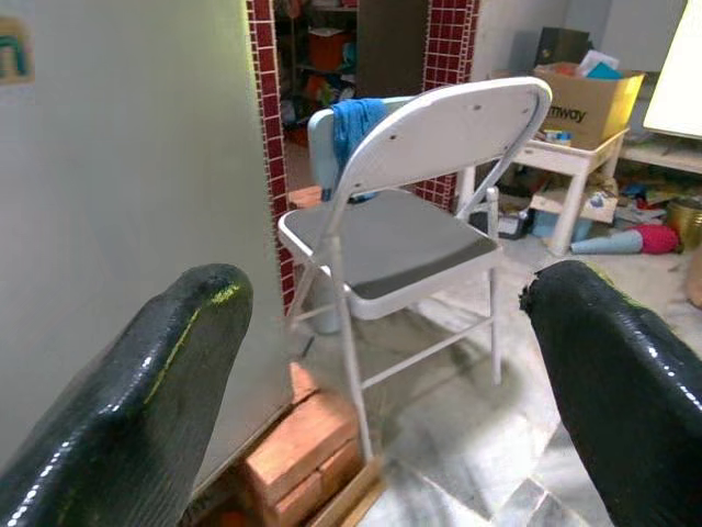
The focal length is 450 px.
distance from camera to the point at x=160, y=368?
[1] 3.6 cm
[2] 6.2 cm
2
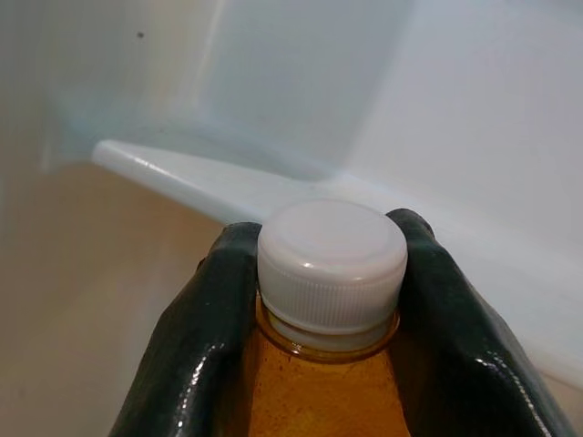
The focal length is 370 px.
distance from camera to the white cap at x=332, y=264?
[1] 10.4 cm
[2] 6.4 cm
2
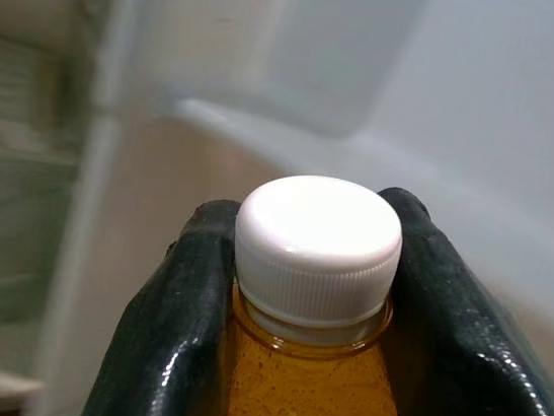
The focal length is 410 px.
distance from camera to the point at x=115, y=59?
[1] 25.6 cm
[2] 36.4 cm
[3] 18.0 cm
1
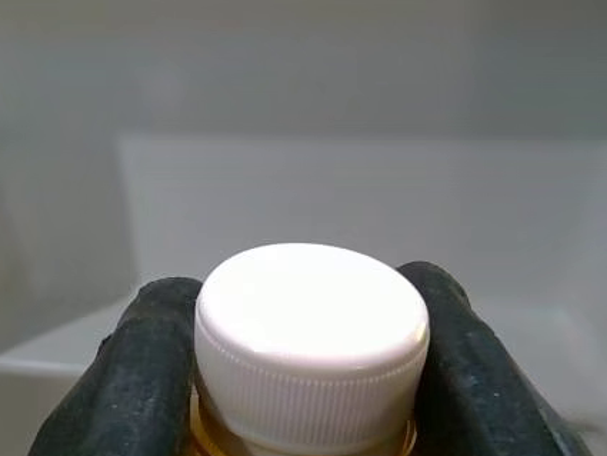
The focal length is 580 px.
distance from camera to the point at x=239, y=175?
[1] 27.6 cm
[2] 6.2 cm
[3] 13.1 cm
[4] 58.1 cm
1
